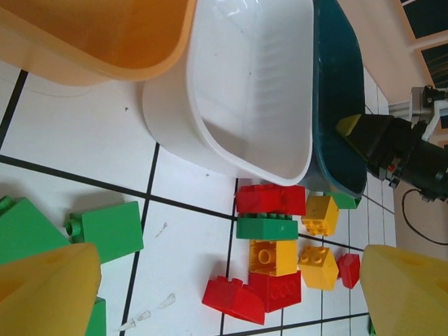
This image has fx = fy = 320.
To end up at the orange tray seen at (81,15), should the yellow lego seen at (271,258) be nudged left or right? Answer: left
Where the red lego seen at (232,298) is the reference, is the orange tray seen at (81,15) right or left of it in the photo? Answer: left
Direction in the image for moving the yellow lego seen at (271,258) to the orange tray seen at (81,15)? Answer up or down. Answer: up
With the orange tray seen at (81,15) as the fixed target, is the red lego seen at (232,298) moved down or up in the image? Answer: up
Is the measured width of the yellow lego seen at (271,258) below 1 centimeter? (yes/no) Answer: no
